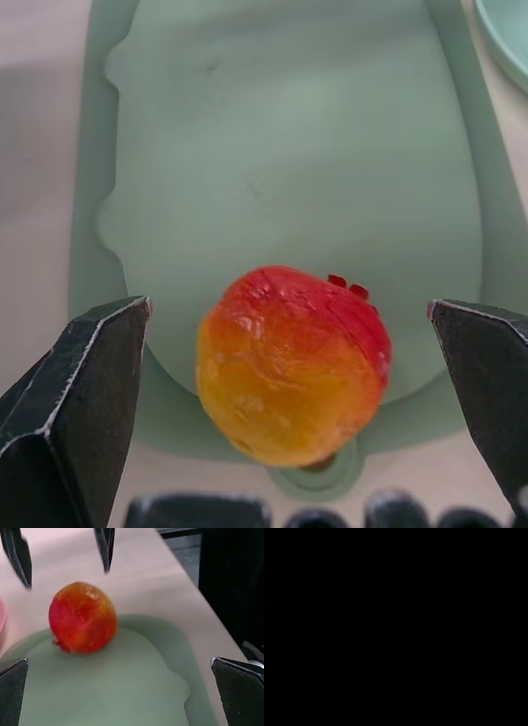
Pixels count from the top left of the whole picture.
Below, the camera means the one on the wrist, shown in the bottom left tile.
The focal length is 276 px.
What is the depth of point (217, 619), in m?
0.283
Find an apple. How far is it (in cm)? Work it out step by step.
Location: (83, 617)
Opposite edges: (83, 582), (83, 653)
Span in pixels = 653 - 582 = 71 px
Real span ≈ 6.7 cm
Distance = focal length · real span / span in pixels = 276 · 6.7 / 71 = 26.0 cm
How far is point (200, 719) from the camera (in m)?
0.208
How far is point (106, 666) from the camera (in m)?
0.266
